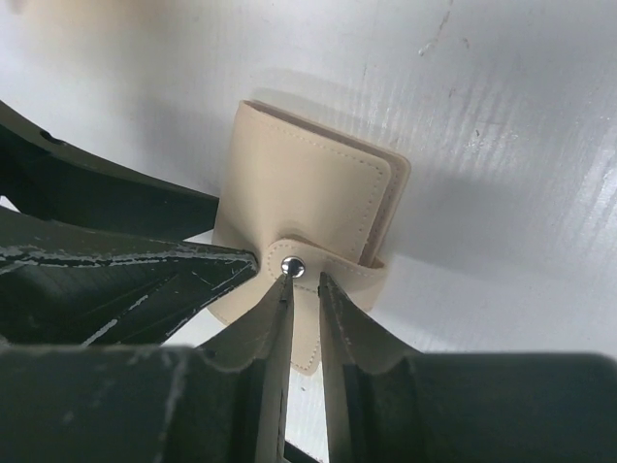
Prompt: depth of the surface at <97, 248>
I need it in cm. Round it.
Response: Around 12 cm

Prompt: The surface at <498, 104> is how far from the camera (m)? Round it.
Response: Around 0.12 m

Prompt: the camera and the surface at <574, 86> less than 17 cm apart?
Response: Yes

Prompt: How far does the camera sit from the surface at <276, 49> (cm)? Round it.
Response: Around 16 cm

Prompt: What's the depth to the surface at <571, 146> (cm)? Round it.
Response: Around 12 cm

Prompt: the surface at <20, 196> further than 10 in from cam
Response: No

